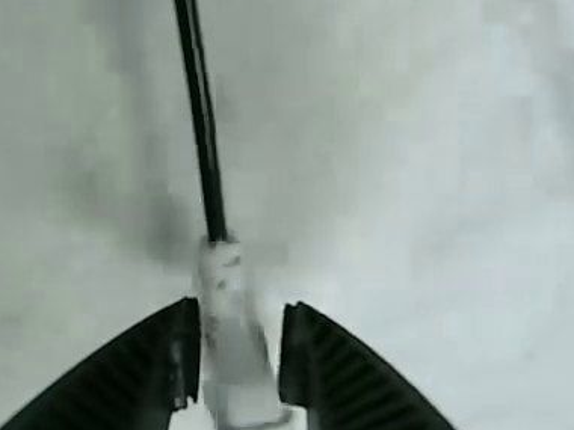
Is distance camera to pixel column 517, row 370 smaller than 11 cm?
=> no
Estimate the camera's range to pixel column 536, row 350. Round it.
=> approx. 14 cm
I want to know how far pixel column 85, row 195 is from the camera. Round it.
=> approx. 12 cm
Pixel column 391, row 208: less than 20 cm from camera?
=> yes
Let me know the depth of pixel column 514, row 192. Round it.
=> approx. 13 cm
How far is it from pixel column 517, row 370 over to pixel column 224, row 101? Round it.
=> approx. 8 cm
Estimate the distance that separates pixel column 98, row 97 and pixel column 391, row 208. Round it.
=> approx. 6 cm
